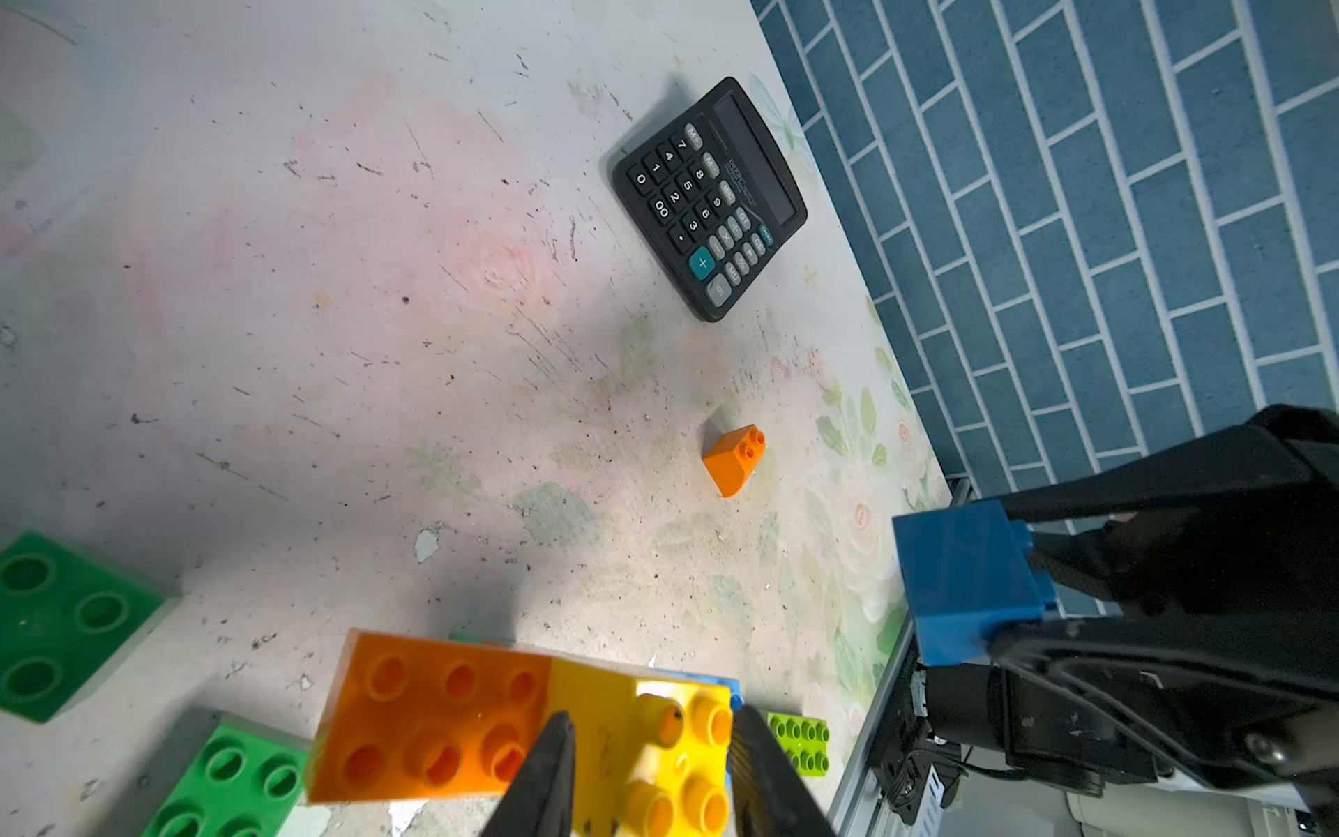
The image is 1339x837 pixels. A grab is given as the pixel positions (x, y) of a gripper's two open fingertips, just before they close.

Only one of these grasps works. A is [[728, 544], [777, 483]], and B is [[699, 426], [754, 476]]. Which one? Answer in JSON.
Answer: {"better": "B", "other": "misses"}

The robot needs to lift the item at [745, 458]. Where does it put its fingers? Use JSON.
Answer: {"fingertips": [[719, 416], [740, 506]]}

